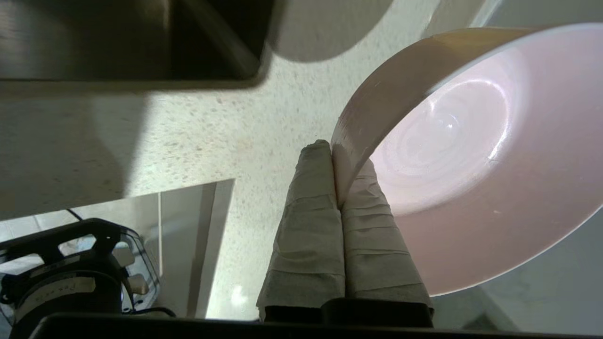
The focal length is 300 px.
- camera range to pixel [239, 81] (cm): 25.4
